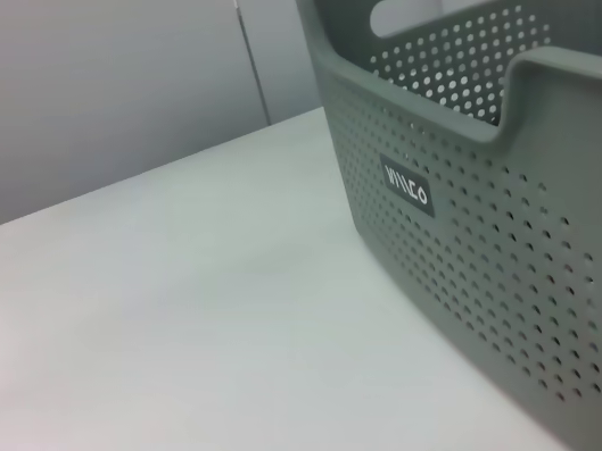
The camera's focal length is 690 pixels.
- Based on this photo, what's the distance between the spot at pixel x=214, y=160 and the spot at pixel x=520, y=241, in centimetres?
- 49 centimetres
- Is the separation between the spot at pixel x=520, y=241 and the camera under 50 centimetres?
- yes
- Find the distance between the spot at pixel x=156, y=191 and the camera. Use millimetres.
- 698 millimetres
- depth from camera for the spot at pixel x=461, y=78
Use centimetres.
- 54 centimetres
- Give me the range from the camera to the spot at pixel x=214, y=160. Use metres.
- 0.73 metres
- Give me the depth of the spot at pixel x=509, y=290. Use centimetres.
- 30 centimetres
